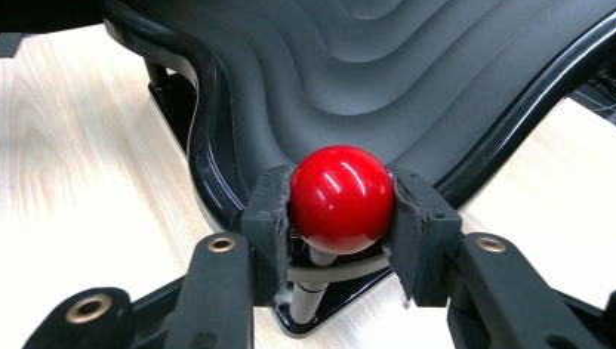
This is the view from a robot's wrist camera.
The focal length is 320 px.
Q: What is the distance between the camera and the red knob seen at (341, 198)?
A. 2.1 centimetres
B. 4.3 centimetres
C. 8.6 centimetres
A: C
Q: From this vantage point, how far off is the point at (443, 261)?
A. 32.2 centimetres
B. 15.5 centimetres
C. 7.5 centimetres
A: C
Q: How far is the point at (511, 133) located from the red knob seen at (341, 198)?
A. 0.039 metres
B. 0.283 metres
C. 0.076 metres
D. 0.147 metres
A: C
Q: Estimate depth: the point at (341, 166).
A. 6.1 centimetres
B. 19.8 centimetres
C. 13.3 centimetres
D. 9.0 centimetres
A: D
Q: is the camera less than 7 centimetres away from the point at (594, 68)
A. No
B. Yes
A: A
